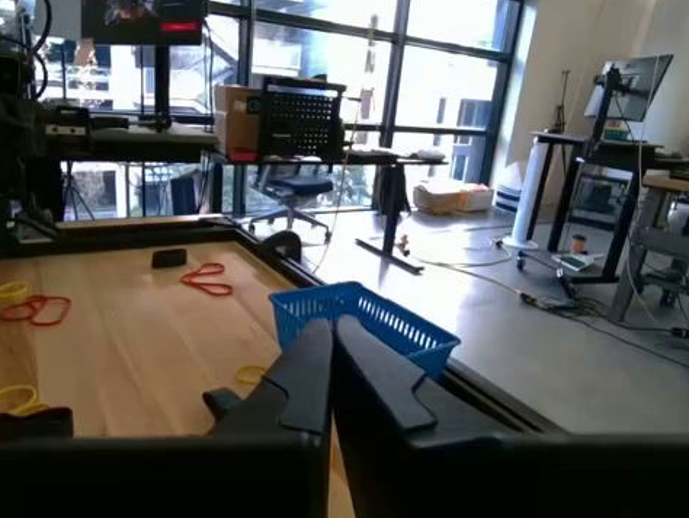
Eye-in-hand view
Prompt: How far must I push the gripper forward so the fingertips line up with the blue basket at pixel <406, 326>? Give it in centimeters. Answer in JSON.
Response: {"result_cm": 30.6}

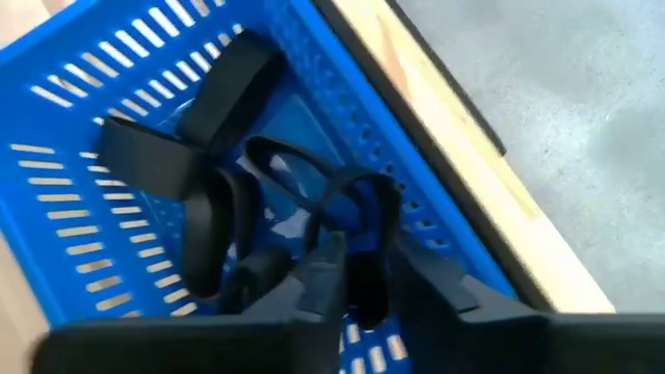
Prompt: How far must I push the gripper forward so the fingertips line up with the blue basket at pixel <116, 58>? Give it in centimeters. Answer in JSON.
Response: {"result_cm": 3.6}

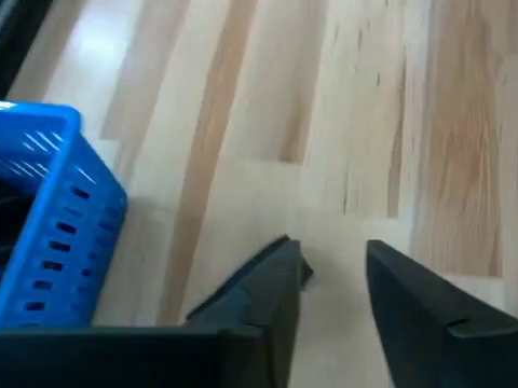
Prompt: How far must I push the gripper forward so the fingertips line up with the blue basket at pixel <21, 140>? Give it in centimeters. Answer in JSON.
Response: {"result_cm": 4.4}

